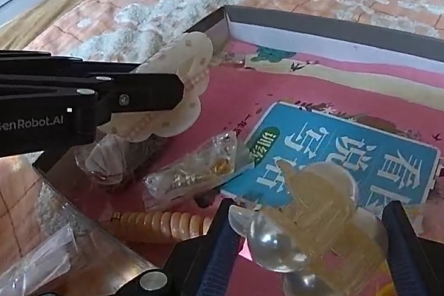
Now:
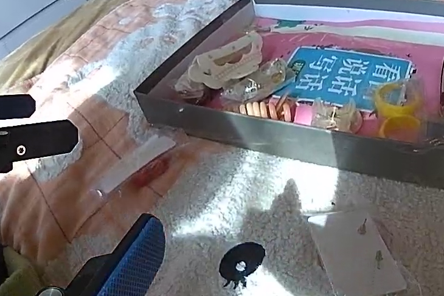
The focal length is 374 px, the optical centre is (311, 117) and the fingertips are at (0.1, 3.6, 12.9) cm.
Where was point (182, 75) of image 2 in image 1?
[98, 143]
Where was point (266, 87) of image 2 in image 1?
[205, 180]
